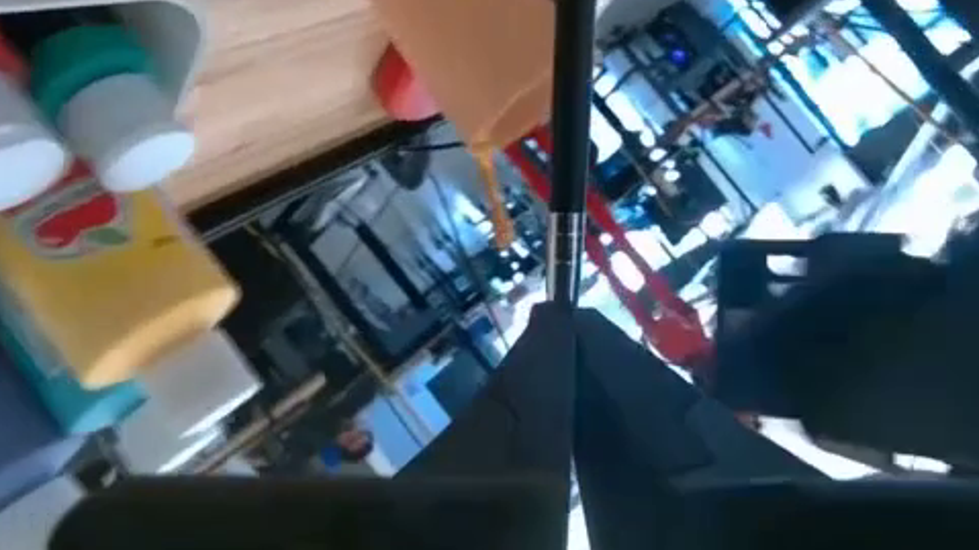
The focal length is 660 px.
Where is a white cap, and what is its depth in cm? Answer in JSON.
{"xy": [127, 138], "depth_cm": 17.0}
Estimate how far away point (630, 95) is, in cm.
464.9
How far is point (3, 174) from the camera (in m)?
0.144
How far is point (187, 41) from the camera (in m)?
0.190
